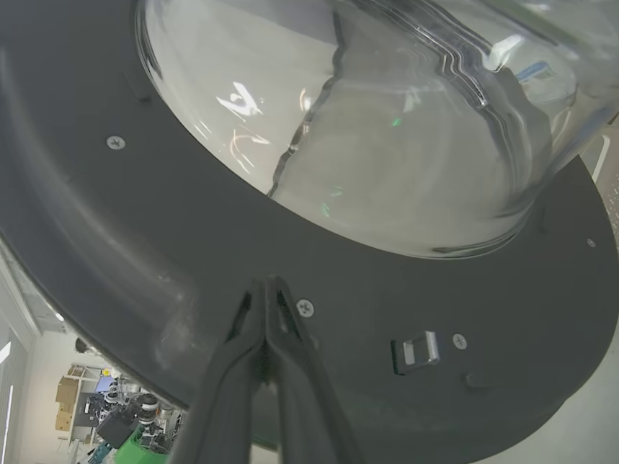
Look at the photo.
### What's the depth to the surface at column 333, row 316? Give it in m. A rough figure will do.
The depth is 0.14 m.

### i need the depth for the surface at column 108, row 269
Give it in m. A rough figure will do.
I'd estimate 0.11 m.

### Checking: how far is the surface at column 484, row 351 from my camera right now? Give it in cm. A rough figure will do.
Around 16 cm.

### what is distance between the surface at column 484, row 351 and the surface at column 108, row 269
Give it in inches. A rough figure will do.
Best guess: 6 in.

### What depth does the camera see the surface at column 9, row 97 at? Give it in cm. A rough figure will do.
About 11 cm.

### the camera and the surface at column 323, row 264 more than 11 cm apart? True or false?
true

